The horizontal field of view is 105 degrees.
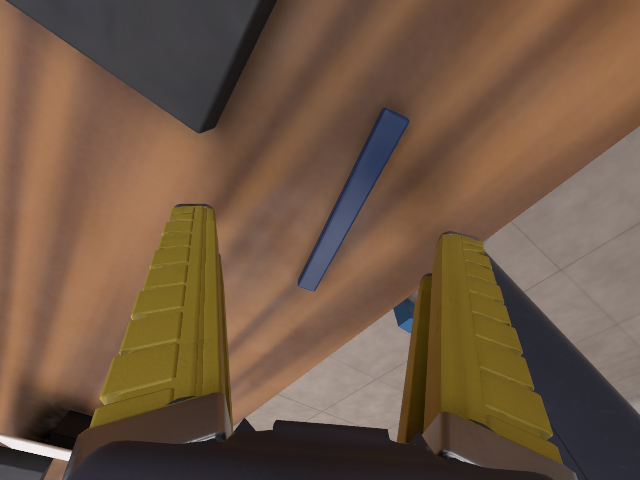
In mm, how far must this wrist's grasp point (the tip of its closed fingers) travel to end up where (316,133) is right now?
70

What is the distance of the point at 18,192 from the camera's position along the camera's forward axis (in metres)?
0.173

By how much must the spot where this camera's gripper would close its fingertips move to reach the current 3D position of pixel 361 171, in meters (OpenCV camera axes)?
(0.022, -0.047, 0.003)

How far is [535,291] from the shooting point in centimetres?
121.4

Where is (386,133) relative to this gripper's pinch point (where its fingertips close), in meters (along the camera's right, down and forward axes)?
(0.034, -0.065, -0.009)

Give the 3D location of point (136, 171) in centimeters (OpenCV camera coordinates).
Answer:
(-12.1, -4.5, 16.3)

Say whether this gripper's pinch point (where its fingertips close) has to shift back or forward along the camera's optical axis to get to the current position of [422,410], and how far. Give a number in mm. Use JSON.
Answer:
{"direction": "back", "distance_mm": 62}

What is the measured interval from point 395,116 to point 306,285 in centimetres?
13.3

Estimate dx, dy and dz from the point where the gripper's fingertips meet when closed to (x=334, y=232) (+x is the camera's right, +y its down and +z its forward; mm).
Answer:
(7, -11, 26)

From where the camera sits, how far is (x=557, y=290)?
1207 millimetres

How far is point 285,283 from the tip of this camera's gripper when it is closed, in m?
0.080

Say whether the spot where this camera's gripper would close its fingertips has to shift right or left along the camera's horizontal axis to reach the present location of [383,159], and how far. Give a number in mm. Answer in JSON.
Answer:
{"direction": "right", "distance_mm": 34}

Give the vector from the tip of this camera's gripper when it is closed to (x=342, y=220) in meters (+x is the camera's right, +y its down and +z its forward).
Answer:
(0.012, -0.019, 0.021)

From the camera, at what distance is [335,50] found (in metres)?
0.127

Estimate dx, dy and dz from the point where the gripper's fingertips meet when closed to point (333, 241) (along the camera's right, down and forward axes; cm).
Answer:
(0.6, -0.5, 3.0)

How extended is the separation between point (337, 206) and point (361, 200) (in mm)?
16

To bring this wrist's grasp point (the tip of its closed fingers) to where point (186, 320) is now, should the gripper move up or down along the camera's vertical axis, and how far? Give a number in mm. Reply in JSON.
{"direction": "down", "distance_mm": 17}

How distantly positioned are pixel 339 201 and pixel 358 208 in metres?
0.013

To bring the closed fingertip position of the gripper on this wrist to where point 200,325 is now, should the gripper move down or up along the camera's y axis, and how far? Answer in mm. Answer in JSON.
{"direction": "down", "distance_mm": 18}

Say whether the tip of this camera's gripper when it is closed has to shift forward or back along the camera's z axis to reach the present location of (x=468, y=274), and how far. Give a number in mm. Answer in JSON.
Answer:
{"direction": "back", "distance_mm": 45}
